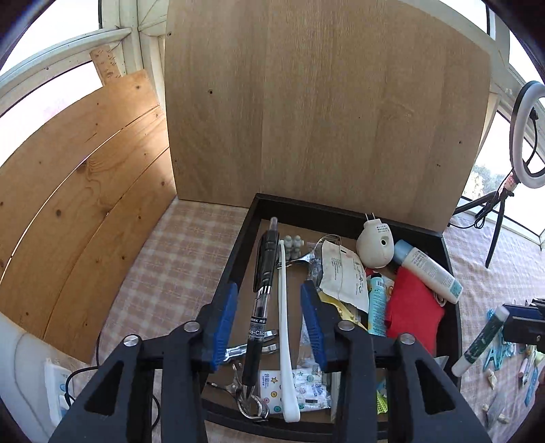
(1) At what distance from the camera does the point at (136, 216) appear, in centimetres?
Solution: ~31.0 cm
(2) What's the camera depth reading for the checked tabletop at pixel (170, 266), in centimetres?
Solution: ~30.5 cm
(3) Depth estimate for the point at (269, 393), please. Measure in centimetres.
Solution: ~17.3 cm
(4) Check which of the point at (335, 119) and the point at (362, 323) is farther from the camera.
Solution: the point at (335, 119)
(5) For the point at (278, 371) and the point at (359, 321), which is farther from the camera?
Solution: the point at (359, 321)
